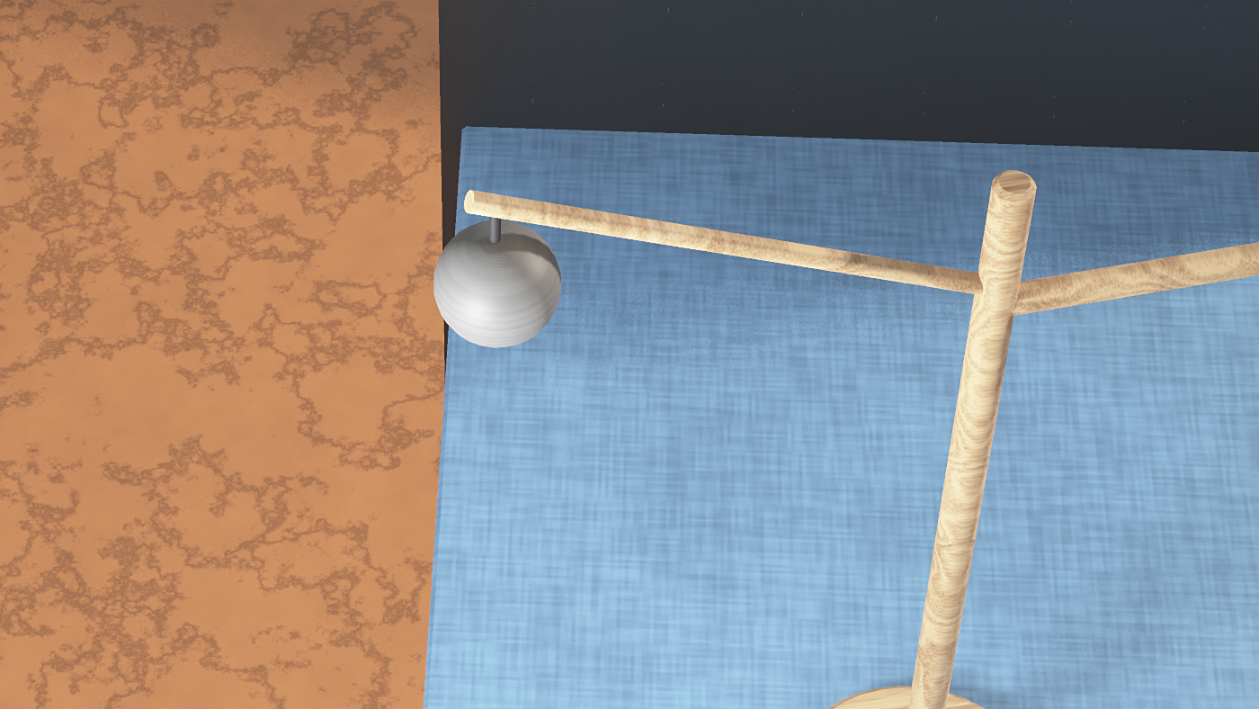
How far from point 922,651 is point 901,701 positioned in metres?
0.11

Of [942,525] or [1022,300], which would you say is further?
[942,525]

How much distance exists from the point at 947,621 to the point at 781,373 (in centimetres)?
27.1

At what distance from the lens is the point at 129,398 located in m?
2.60

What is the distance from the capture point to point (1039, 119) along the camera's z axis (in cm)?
158.6

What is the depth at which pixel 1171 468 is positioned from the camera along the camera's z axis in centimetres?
147.4

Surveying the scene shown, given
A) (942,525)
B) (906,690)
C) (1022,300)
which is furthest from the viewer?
(906,690)

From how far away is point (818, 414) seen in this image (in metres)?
1.49

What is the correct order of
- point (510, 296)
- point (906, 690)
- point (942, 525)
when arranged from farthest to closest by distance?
point (906, 690) → point (942, 525) → point (510, 296)

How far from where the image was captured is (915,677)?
4.219 ft

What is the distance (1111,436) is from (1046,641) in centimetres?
11.6

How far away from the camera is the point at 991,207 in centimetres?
109.0

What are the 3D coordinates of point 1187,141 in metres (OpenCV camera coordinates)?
(0.260, -0.099, 1.596)

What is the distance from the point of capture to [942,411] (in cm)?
149.1

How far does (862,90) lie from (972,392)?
44.0cm

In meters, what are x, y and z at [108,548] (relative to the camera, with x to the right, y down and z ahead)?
(-0.381, 0.142, 2.503)

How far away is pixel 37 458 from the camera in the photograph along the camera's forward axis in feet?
8.38

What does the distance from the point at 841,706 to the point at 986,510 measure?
5.18 inches

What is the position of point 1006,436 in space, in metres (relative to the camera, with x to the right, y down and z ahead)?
(0.163, 0.036, 1.483)

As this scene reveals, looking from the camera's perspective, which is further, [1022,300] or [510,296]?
[1022,300]

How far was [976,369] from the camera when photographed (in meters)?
1.15

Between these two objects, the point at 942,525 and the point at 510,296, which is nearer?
the point at 510,296

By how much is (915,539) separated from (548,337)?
0.625 feet
